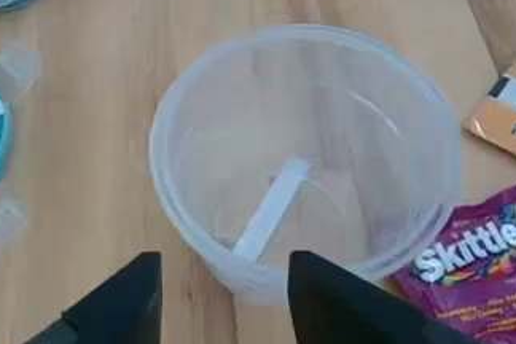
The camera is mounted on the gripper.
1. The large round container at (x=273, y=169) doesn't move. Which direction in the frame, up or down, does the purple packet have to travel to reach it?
up
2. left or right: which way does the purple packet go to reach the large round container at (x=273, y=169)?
left
